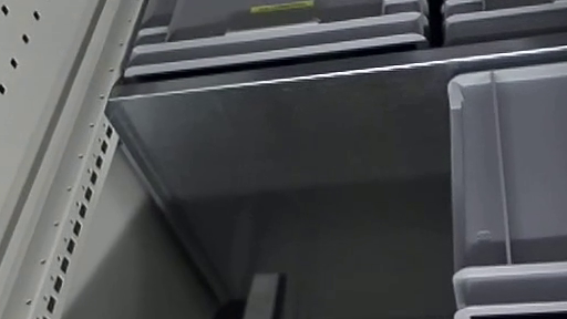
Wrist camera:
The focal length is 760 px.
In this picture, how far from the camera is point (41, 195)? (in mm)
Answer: 850 millimetres
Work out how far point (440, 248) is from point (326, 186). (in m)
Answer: 0.227 metres
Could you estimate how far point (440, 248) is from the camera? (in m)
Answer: 1.177 metres
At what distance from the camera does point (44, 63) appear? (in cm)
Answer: 88.9 centimetres
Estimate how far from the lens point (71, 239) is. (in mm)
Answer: 884 millimetres
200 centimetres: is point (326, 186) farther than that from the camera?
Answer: no
